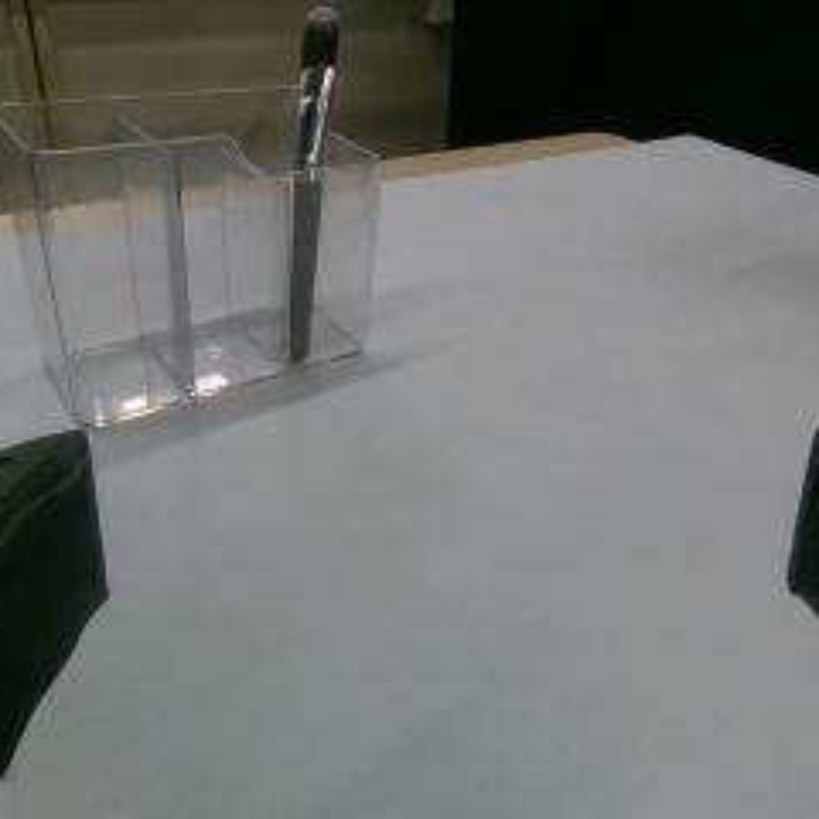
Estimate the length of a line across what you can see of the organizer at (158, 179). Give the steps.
True size ~ 11.4 cm
Edges: (177, 96), (232, 388)
Size in the image = sqrt((232 - 177)**2 + (388 - 96)**2) = 297 px
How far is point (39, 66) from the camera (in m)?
1.304
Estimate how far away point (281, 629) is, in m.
0.206
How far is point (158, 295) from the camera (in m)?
0.256
